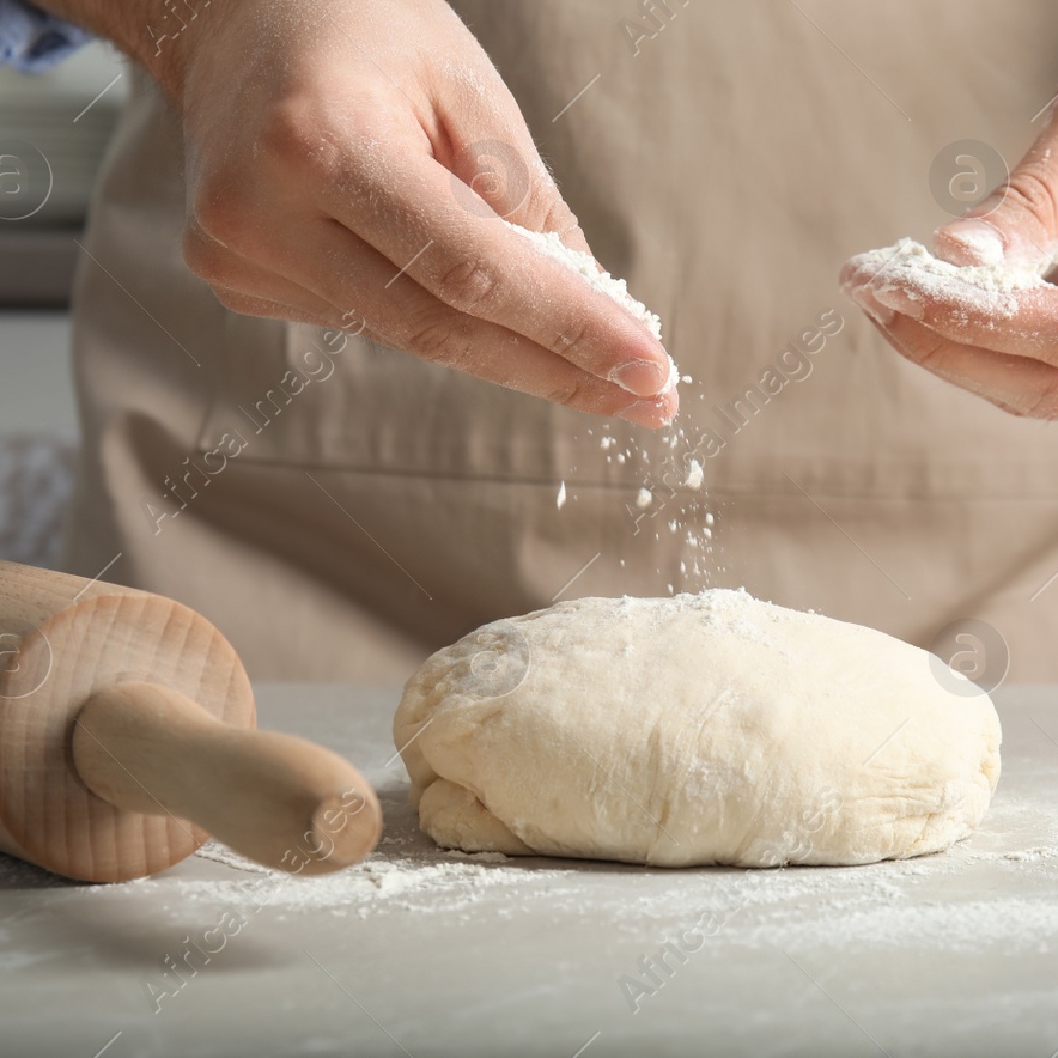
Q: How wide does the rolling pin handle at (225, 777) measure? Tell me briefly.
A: About 29 millimetres.
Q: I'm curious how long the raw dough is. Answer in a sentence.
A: My estimate is 189 millimetres.
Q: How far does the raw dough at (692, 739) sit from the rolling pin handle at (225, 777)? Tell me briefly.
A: Approximately 162 millimetres.
